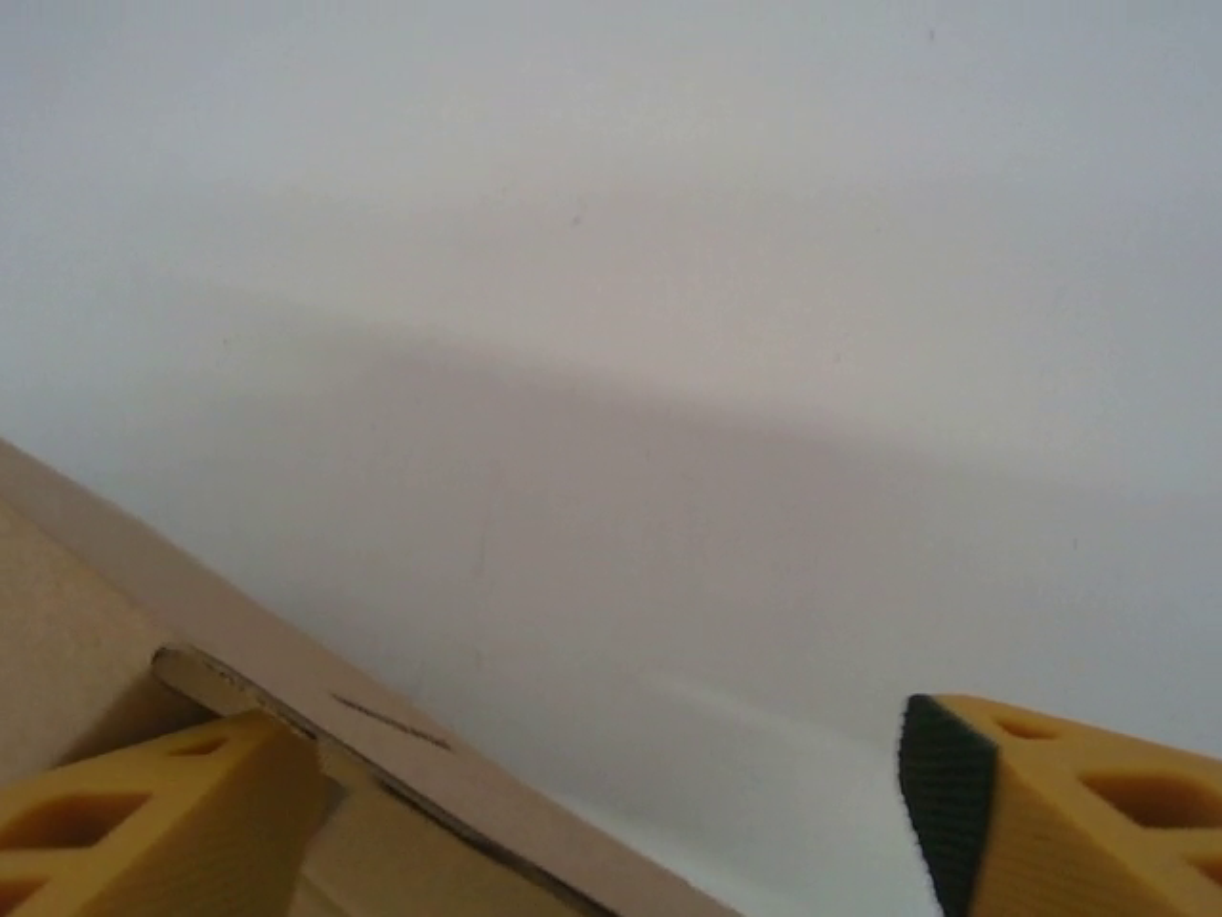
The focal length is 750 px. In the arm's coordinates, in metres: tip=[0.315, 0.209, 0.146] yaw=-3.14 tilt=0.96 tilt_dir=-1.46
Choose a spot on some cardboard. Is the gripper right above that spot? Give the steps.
Cardboard: at (128, 644)
Spot straight below the gripper: (693, 803)
Error right in the image: about -0.055 m
Error up in the image: about 0.008 m
Image right, in the arm's axes = (cos(yaw), sin(yaw)) = (cos(-3.14), sin(-3.14)) = (-1.000, -0.002)
Image up, in the arm's axes = (-sin(yaw), cos(yaw)) = (0.002, -1.000)
Move = error right * image right + error up * image up = -0.055 * (-1.000, -0.002) + 0.008 * (0.002, -1.000) = (0.055, -0.008) m
New position = tip + move = (0.315, 0.209) + (0.055, -0.008) = (0.370, 0.201) m
Length of the move = sqrt(0.055^2 + (-0.008)^2) = 0.056 m
Lined up (within 0.02 m)? 0.056 >= 0.02, so no
